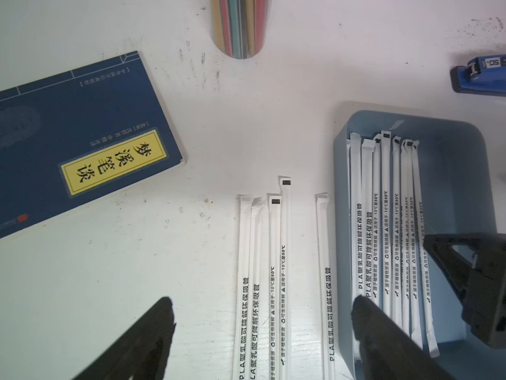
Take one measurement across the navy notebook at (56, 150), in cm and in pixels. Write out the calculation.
Physical span: about 12.9 cm
Endpoints: (29, 83), (79, 205)
Span in the image = sqrt((79 - 29)^2 + (205 - 83)^2) = 132 px
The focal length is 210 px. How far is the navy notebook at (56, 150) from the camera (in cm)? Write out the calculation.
Depth = focal length * physical span / span in the image = 210 * 12.9 / 132 = 20.5 cm
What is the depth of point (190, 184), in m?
0.231
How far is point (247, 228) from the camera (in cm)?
23.3
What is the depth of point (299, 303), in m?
0.236
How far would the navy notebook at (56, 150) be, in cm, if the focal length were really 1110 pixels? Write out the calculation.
Depth = focal length * physical span / span in the image = 1110 * 12.9 / 132 = 108.5 cm
